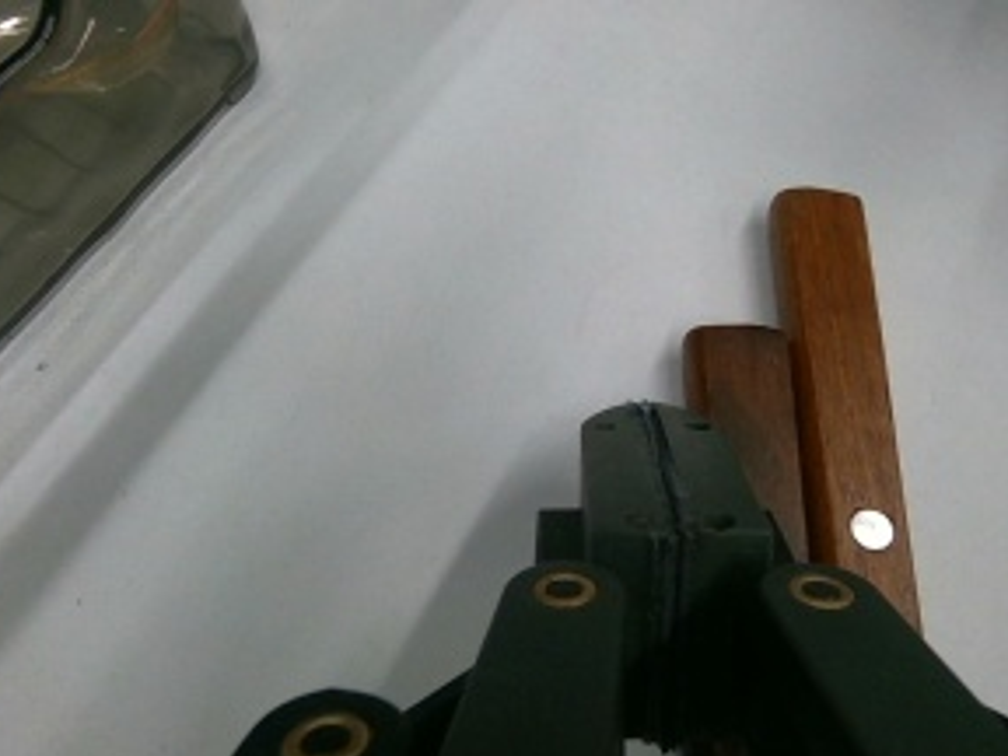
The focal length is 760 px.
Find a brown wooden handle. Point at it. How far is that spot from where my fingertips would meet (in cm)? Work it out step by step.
Where the fingertips would meet: pixel (646, 463), depth ≈ 11.2 cm
Brown wooden handle: pixel (820, 253), depth ≈ 12.2 cm
Forward = object depth - fingertip depth = 12.2 - 11.2 = 1.0 cm
Right of the fingertips ≈ 2.9 cm
Down from the fingertips ≈ -3.3 cm
Distance = sqrt(forward^2 + right^2 + down^2) = sqrt(1.0^2 + 2.9^2 + (-3.3)^2) = 4.5 cm
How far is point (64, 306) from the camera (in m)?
0.117
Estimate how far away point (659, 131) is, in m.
0.144
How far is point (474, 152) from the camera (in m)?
0.137
